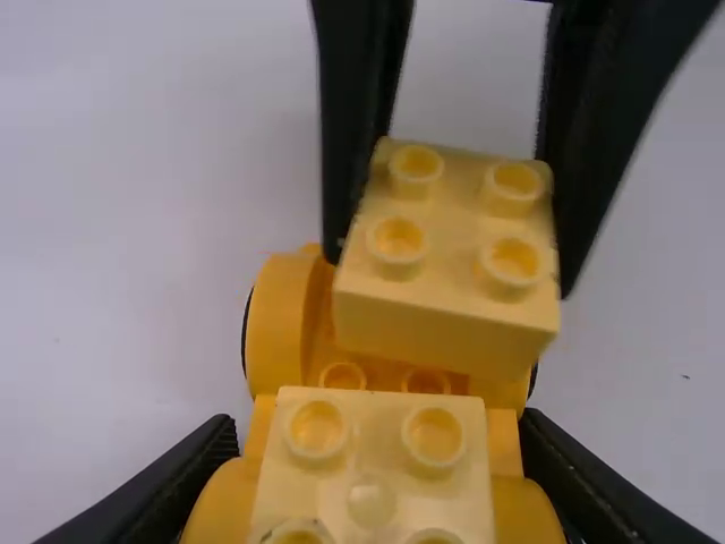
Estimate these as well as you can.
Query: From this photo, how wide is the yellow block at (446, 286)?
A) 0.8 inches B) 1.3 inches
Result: B)
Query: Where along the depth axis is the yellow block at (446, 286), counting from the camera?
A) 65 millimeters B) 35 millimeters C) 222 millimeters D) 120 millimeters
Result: A)
